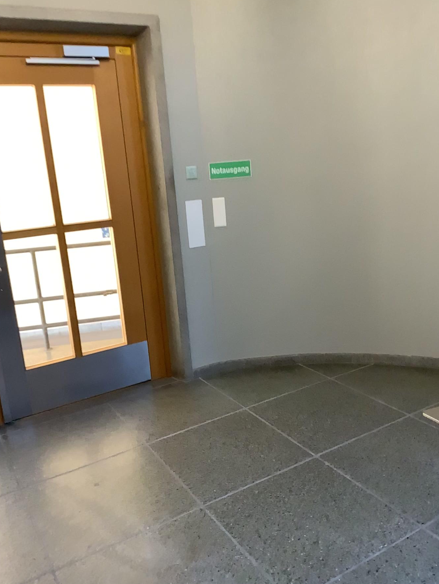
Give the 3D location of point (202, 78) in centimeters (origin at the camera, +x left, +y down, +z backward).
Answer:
(12, -145, -351)

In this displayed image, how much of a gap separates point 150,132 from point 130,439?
195 centimetres

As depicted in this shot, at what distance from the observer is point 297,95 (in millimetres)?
3553

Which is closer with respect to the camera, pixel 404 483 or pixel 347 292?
pixel 404 483

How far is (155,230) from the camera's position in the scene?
3654mm

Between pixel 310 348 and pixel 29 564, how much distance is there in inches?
96.8

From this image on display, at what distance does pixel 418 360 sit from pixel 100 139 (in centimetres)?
273

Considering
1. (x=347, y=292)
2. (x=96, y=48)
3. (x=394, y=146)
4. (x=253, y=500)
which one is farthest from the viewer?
(x=347, y=292)

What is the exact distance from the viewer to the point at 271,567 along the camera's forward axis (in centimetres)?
207

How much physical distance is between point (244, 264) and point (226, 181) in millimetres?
618

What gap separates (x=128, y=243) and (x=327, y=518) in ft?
7.20

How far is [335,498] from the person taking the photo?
2.44m

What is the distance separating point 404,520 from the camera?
2.27m

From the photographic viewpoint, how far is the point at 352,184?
3.65 meters

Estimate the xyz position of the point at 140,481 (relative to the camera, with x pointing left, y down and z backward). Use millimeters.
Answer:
(400, 961, -2675)

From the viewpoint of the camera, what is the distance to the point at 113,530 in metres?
2.33

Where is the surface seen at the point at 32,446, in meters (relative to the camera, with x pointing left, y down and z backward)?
(1.10, 0.91, -3.08)

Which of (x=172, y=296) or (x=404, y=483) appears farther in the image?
(x=172, y=296)

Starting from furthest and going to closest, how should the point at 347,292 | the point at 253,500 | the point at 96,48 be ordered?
1. the point at 347,292
2. the point at 96,48
3. the point at 253,500

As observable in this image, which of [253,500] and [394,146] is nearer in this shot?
[253,500]

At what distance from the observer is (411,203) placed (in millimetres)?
3571

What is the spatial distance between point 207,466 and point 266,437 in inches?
16.8

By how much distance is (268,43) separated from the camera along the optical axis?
3490 millimetres
